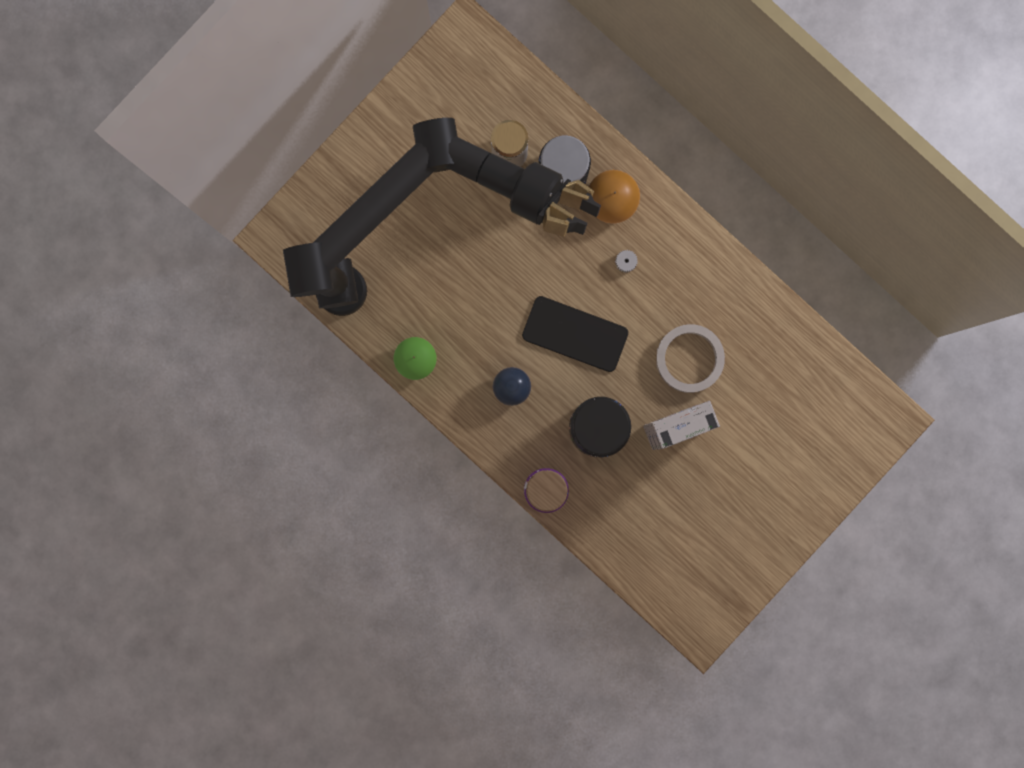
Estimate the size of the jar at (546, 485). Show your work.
Physical size: about 6.2 cm
Edges: (546, 468), (546, 512)
Size in the image = 512 - 468 = 44 px
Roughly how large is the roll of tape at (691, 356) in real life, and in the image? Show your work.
Physical size: about 10.0 cm
Edges: (659, 373), (720, 343)
Size in the image = sqrt((720 - 659)^2 + (373 - 343)^2) = 68 px
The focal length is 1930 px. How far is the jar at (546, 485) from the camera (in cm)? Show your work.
Depth = focal length * physical size / size in the image = 1930 * 6.2 / 44 = 272.0 cm
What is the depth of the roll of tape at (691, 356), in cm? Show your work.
Depth = focal length * physical size / size in the image = 1930 * 10.0 / 68 = 283.8 cm
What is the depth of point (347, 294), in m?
2.72
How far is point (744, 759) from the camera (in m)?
3.58
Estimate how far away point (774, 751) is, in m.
3.58
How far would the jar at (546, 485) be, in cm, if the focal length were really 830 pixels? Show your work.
Depth = focal length * physical size / size in the image = 830 * 6.2 / 44 = 117.0 cm
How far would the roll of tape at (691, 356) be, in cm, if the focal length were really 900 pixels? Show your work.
Depth = focal length * physical size / size in the image = 900 * 10.0 / 68 = 132.4 cm
